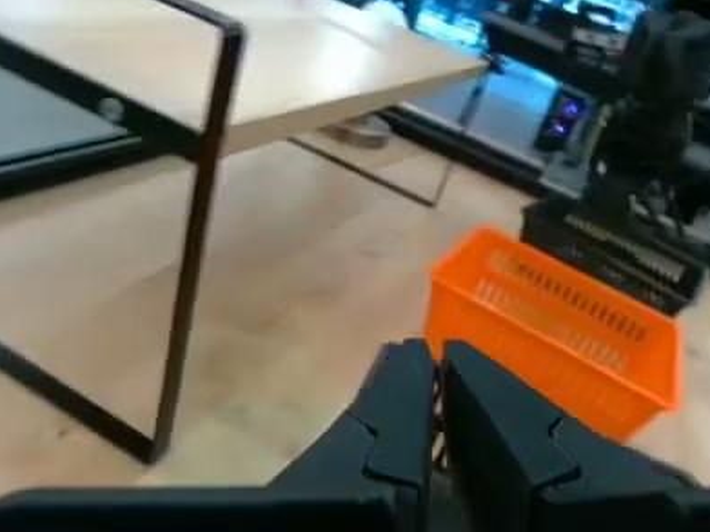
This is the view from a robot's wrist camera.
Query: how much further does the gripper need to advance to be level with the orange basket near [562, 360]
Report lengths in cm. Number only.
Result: 18.8
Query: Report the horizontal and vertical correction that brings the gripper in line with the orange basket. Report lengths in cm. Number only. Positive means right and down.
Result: (9.0, 10.9)
